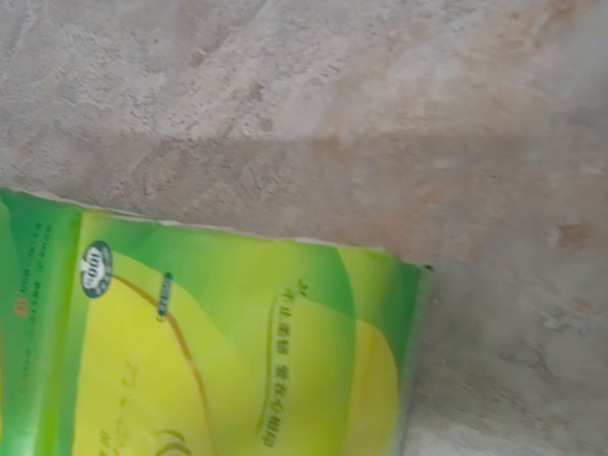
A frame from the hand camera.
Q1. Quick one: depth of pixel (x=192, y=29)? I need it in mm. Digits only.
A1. 222

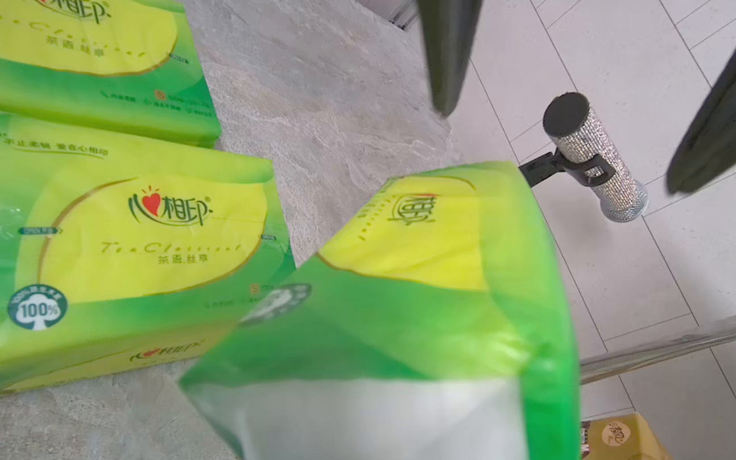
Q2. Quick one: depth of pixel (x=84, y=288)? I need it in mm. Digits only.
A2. 170

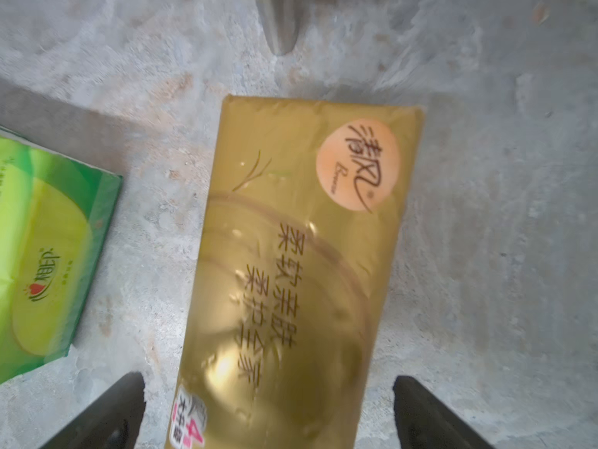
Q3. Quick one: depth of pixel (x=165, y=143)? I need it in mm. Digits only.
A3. 188

